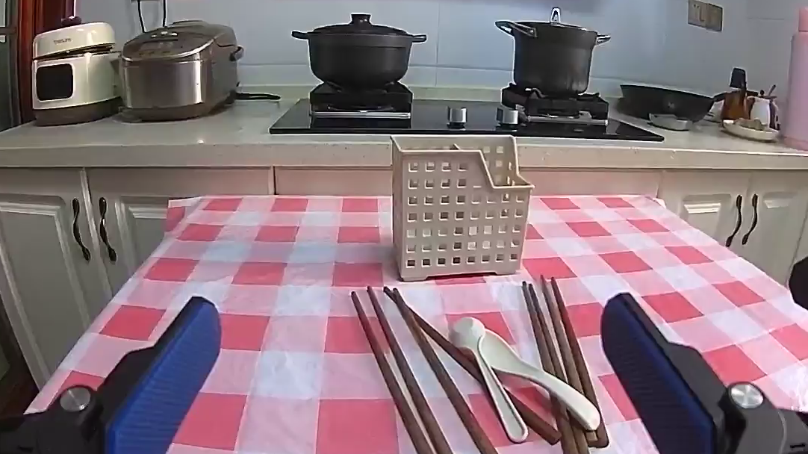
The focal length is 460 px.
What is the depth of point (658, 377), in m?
0.083
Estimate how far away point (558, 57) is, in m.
0.977
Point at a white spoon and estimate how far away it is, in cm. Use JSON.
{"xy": [465, 332], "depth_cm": 37.4}
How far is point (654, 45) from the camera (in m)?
1.366
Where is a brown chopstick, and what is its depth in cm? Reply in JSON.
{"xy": [423, 450], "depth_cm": 26.6}
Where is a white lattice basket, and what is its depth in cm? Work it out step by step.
Pixel: (461, 197)
Edges: (393, 208), (528, 208)
Size in the image = 528 - 393 = 135 px
Actual size: about 14.8 cm
Distance = focal length * actual size / size in the image = 460 * 14.8 / 135 = 50.4 cm
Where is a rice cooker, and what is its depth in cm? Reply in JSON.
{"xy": [75, 63], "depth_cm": 84.2}
